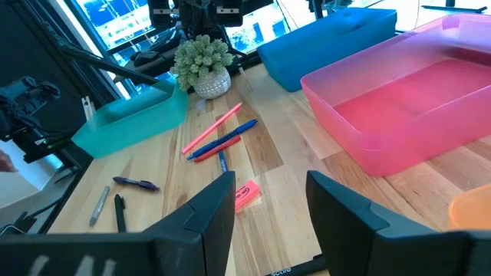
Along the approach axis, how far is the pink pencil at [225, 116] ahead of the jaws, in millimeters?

approx. 402 millimeters

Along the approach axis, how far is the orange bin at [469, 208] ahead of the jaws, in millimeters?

approx. 32 millimeters

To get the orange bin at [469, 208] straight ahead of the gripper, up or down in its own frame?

down

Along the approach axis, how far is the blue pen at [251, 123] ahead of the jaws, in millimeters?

approx. 334 millimeters

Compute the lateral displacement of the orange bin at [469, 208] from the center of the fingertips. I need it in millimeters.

126 millimeters right

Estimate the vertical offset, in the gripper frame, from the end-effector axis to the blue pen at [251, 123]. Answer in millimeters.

75 millimeters down

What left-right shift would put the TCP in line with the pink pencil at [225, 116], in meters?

0.062 meters left

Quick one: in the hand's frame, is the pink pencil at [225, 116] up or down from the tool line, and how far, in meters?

0.081 meters down

